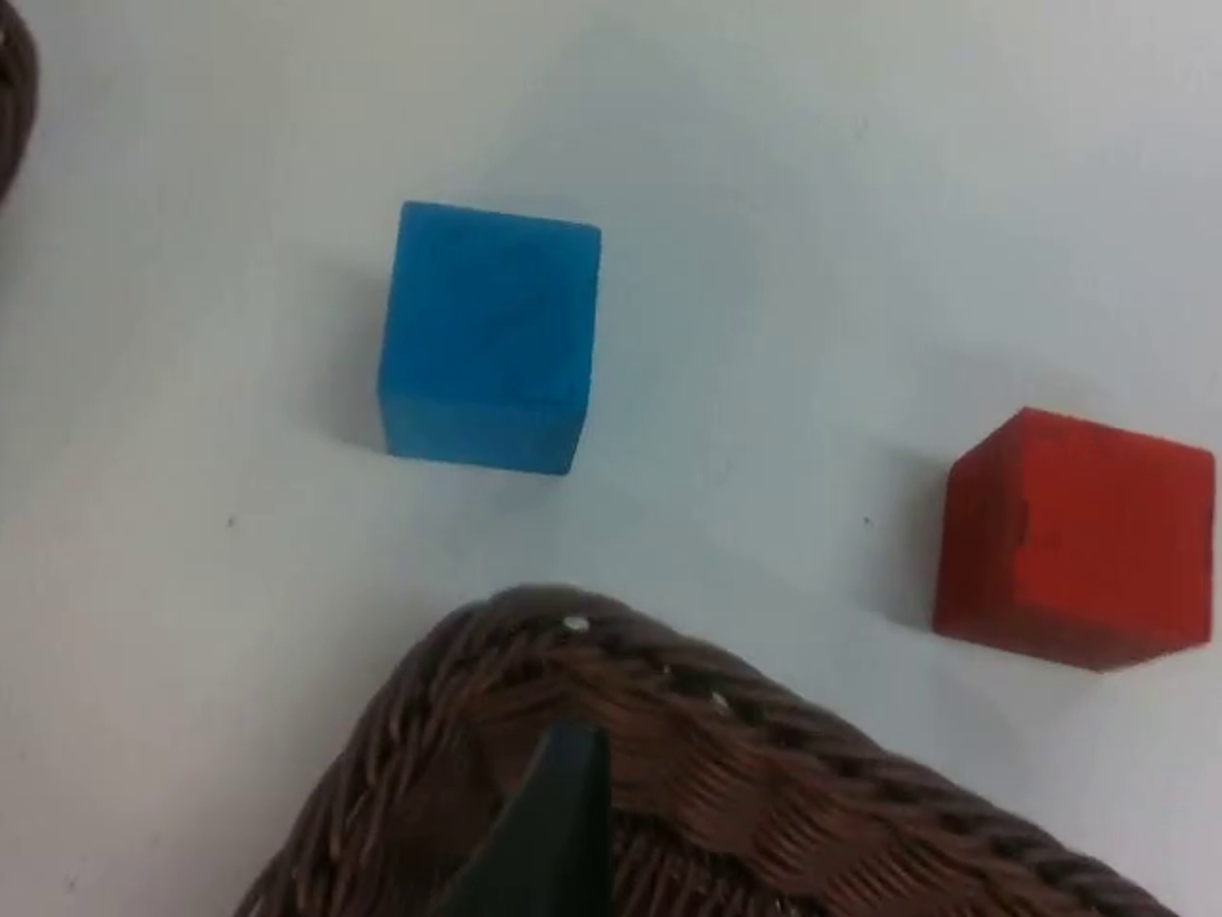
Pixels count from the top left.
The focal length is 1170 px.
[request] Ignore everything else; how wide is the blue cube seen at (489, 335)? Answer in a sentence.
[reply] The true width of the blue cube seen at (489, 335) is 48 mm.
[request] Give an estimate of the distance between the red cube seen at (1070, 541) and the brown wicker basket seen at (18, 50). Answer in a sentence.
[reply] The Euclidean distance from the red cube seen at (1070, 541) to the brown wicker basket seen at (18, 50) measures 263 mm.
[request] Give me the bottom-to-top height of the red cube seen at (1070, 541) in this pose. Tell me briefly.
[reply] The red cube seen at (1070, 541) stands 49 mm high.
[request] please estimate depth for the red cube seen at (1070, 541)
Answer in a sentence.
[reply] From the viewpoint of this photo, the red cube seen at (1070, 541) is 276 mm away.
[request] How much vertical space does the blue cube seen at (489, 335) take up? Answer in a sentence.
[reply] The blue cube seen at (489, 335) rises 51 mm from the table.
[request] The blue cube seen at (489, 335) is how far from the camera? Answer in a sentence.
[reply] The z-distance from the camera to the blue cube seen at (489, 335) is 272 mm.
